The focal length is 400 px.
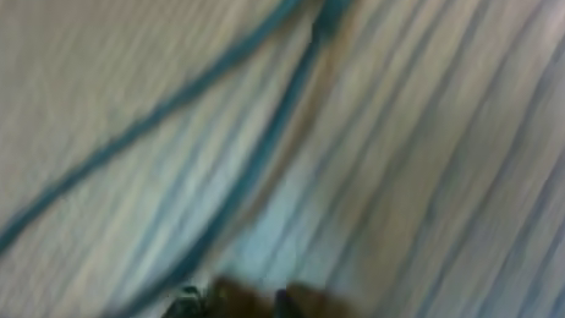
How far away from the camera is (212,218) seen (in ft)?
0.35

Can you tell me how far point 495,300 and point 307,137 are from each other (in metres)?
0.06

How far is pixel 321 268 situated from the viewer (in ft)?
0.33

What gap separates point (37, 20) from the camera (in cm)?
12.4

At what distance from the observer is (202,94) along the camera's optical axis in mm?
112

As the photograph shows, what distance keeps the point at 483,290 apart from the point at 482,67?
0.05 meters

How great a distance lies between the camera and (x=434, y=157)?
101 mm

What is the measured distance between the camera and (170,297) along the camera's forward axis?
104mm

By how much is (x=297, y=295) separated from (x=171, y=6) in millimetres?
90

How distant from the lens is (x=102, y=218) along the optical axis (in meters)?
0.11

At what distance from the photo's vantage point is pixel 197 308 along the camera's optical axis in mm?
82

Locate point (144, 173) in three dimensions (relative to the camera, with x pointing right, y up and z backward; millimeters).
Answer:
(-40, -4, -111)

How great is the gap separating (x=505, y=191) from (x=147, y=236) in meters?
0.09

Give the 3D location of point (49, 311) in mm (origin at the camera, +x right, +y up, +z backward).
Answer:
(-68, -44, -108)

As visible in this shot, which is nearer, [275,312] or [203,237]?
[275,312]

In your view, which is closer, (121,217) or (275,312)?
(275,312)

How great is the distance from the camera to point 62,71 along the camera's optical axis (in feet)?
0.39

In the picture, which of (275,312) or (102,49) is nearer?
(275,312)

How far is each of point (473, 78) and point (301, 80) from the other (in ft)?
0.14

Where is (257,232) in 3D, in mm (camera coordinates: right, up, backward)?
(-7, -19, -104)
